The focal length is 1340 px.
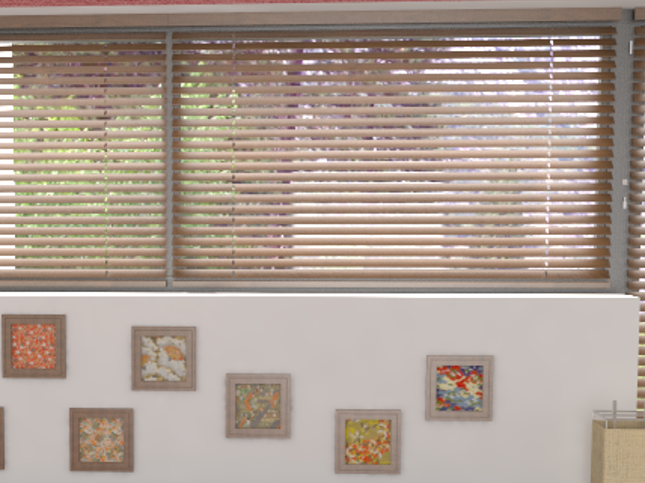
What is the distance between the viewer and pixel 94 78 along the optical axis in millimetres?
4385

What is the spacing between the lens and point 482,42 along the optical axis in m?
4.40

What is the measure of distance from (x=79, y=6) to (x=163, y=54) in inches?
13.1

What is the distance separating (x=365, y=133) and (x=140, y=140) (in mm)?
739

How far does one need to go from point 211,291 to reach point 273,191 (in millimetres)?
386

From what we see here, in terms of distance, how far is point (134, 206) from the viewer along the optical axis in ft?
14.4

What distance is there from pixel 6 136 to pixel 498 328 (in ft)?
5.59

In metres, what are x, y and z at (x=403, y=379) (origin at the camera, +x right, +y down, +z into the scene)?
(0.25, 0.43, 4.12)

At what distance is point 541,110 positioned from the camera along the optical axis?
440 cm

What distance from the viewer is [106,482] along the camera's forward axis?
411 cm

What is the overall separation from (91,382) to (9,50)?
114 centimetres

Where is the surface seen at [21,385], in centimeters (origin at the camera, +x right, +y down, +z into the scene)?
(-94, 45, 410)

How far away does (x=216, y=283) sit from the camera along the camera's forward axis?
14.3 feet

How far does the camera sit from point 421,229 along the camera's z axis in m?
4.40

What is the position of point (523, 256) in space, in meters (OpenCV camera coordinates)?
(0.64, 0.05, 4.39)

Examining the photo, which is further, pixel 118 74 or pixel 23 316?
pixel 118 74

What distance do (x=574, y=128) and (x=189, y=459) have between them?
162 cm

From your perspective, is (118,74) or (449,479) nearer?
(449,479)

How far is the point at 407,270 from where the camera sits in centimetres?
441

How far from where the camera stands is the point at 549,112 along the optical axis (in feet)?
14.4

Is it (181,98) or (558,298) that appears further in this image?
(181,98)
